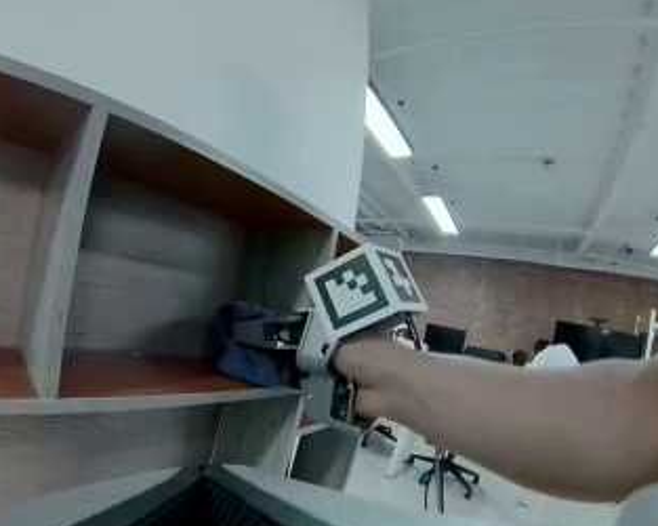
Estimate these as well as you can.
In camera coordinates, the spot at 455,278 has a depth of 547 centimetres.
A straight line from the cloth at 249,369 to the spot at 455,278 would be 557 centimetres long.
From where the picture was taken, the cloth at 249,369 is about 34 centimetres away.
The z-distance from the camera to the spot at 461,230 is 536 centimetres.
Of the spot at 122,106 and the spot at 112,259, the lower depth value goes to the spot at 122,106.
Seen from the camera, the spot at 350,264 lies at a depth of 29 centimetres.
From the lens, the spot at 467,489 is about 230 centimetres away.
